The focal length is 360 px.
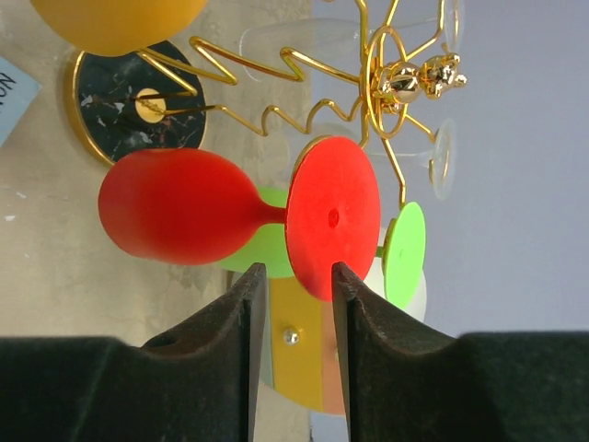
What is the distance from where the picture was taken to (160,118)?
1.299 ft

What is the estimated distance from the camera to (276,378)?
506mm

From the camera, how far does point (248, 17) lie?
50.7 cm

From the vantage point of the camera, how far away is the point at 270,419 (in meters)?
0.685

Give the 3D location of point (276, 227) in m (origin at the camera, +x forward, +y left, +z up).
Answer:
(0.281, 0.019, -0.002)

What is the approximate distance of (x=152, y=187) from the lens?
201 millimetres

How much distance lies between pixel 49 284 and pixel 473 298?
0.580 metres

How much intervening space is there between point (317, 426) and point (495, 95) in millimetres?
775

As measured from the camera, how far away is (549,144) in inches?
19.13

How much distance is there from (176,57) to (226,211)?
0.295 m

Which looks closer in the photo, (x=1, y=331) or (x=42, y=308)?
(x=1, y=331)

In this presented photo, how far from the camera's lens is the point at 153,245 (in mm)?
211

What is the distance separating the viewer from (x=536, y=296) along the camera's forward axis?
20.95 inches

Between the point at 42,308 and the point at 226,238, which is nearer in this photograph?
the point at 226,238

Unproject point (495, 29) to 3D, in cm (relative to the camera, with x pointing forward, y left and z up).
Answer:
(49.3, -26.9, 27.2)

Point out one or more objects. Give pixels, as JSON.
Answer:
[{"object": "red wine glass", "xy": [184, 216]}]

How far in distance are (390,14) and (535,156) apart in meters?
0.392

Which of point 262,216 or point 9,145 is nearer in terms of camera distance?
point 262,216
